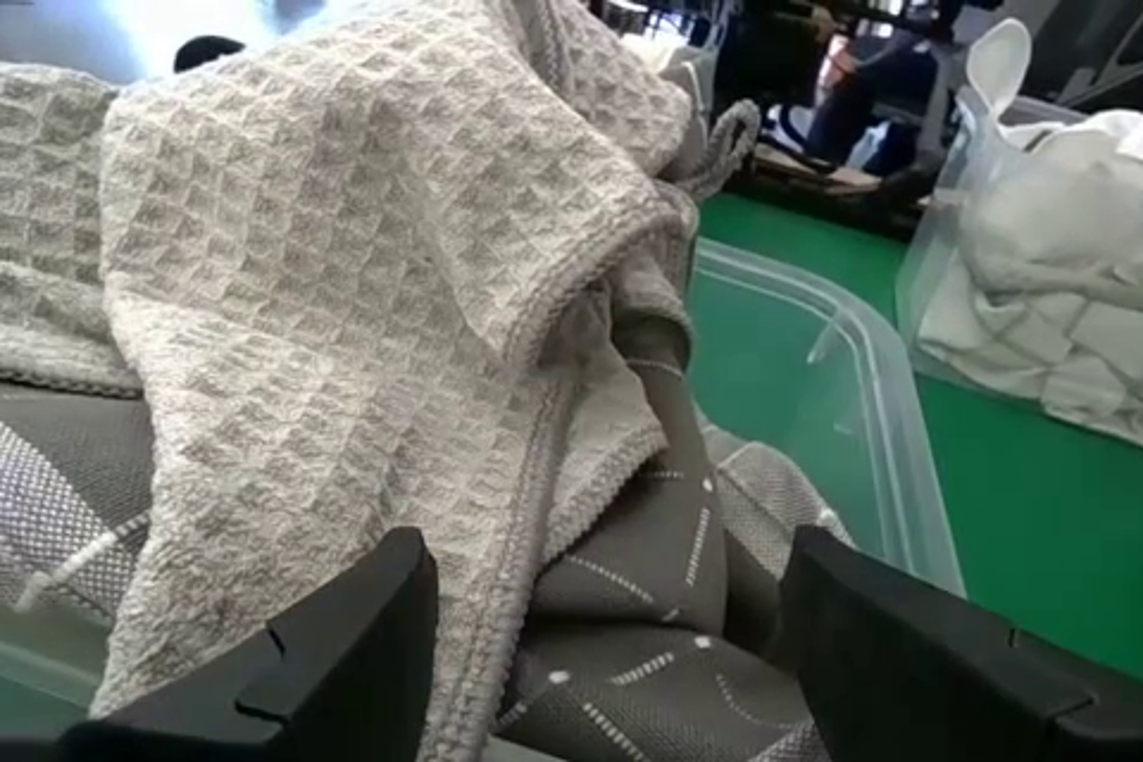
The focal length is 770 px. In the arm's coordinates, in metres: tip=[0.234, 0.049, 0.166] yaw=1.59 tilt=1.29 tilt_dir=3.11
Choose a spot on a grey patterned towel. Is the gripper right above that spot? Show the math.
Grey patterned towel: at (684, 644)
Where the gripper would land: (570, 681)
Error right in the image ≈ 0.022 m
Error up in the image ≈ 0.015 m
Image right, in the arm's axes = (cos(yaw), sin(yaw)) = (cos(1.59), sin(1.59)) = (-0.019, 1.000)
Image up, in the arm's axes = (-sin(yaw), cos(yaw)) = (-1.000, -0.019)
Move = error right * image right + error up * image up = 0.022 * (-0.019, 1.000) + 0.015 * (-1.000, -0.019) = (-0.015, 0.022) m
Target = tip + move = (0.234, 0.049) + (-0.015, 0.022) = (0.219, 0.071) m
Length of the move = sqrt((-0.015)^2 + 0.022^2) = 0.027 m
Lined up (within 0.02 m)? 0.027 >= 0.02, so no
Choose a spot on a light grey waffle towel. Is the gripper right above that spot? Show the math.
Light grey waffle towel: at (315, 284)
Where the gripper would land: (570, 681)
Error right in the image ≈ -0.056 m
Error up in the image ≈ 0.063 m
Image right, in the arm's axes = (cos(yaw), sin(yaw)) = (cos(1.59), sin(1.59)) = (-0.019, 1.000)
Image up, in the arm's axes = (-sin(yaw), cos(yaw)) = (-1.000, -0.019)
Move = error right * image right + error up * image up = -0.056 * (-0.019, 1.000) + 0.063 * (-1.000, -0.019) = (-0.062, -0.057) m
Target = tip + move = (0.234, 0.049) + (-0.062, -0.057) = (0.172, -0.008) m
Length of the move = sqrt((-0.062)^2 + (-0.057)^2) = 0.084 m
Lined up (within 0.02 m)? 0.084 >= 0.02, so no
